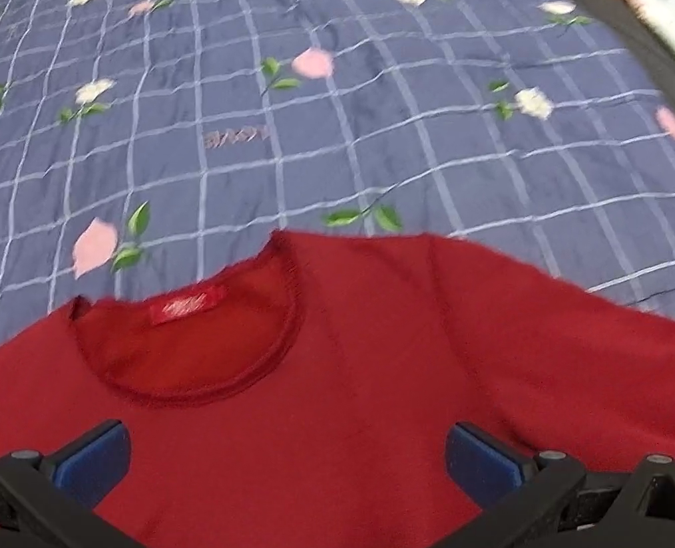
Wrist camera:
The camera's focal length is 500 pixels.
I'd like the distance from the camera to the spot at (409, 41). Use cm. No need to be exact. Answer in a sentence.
The range from the camera to the spot at (409, 41) is 51 cm.
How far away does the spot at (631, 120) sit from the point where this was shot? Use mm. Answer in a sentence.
The spot at (631, 120) has a depth from the camera of 451 mm.
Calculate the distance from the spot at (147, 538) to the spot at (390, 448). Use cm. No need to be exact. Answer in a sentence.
Measured point to point, the spot at (147, 538) and the spot at (390, 448) are 16 cm apart.
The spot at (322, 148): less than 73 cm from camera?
yes
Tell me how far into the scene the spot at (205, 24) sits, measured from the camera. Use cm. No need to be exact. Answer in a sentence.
The spot at (205, 24) lies at roughly 57 cm from the camera.
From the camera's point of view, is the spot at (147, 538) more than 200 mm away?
yes
